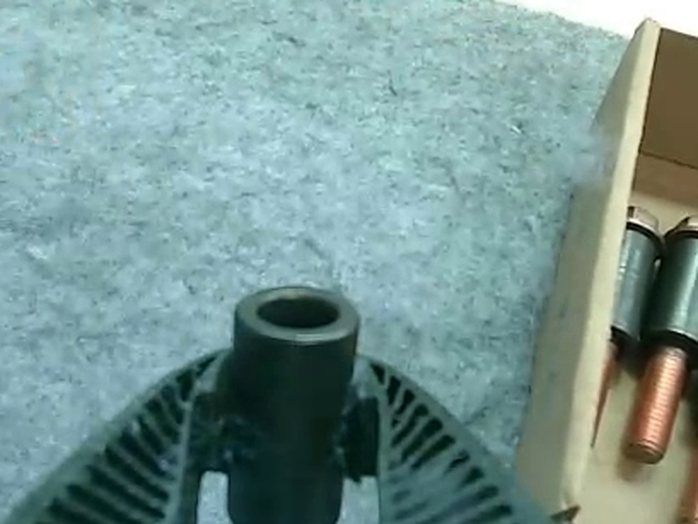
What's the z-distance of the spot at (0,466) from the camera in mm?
185mm.
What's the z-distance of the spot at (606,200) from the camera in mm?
183mm.
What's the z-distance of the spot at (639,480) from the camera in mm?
196mm.
